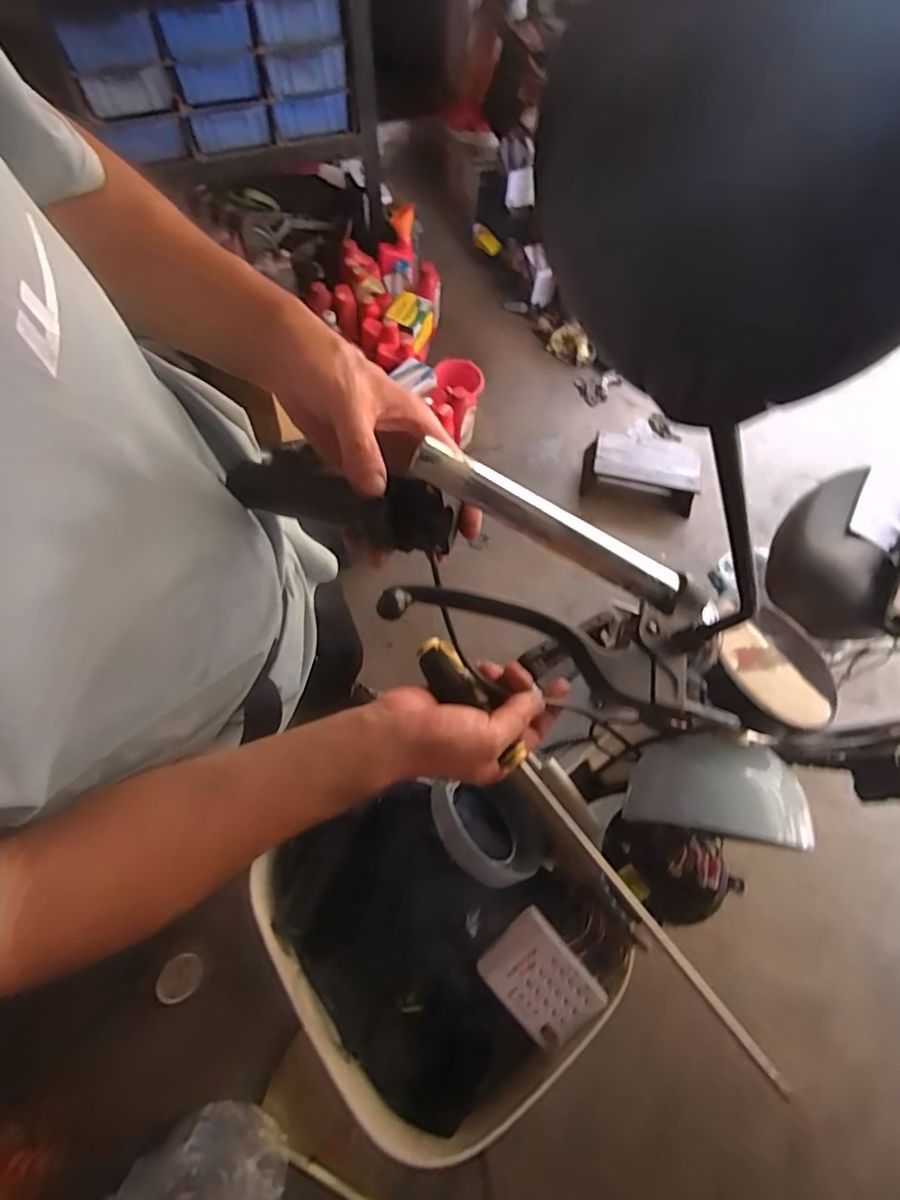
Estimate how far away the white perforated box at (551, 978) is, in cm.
54.6
